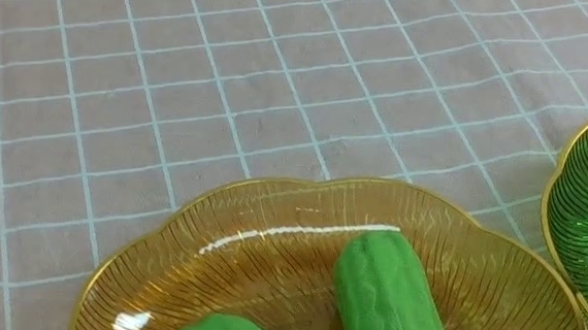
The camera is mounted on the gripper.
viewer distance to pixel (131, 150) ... 23 in
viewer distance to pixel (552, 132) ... 24 in
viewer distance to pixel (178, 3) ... 27 in
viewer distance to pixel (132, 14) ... 27 in
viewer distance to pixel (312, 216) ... 19 in
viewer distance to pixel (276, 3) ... 28 in
